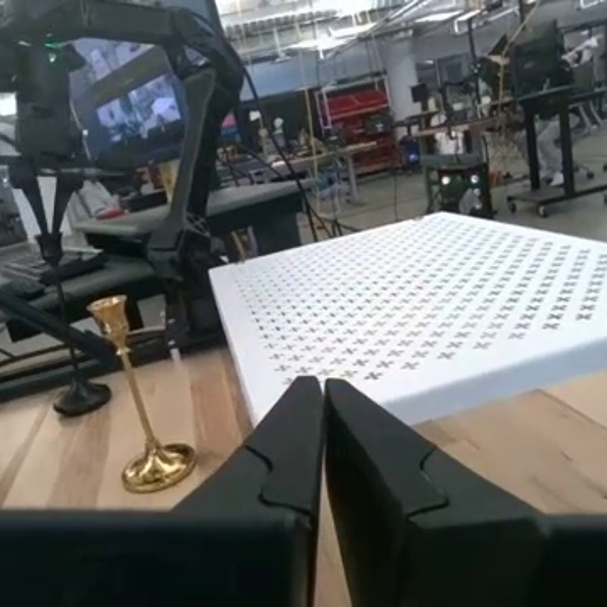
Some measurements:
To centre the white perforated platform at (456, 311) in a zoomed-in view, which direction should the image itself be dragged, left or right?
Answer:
left
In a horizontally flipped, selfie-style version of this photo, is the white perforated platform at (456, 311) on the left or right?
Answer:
left
